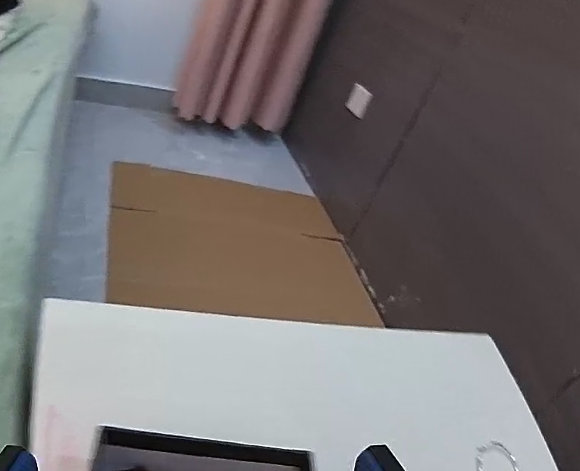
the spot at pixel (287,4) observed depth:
146 cm
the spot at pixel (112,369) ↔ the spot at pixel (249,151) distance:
147 cm
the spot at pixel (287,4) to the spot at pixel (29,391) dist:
151 cm
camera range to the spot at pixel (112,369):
26 cm
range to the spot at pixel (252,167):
158 cm
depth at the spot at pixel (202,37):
143 cm
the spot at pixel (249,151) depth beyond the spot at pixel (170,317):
136 cm
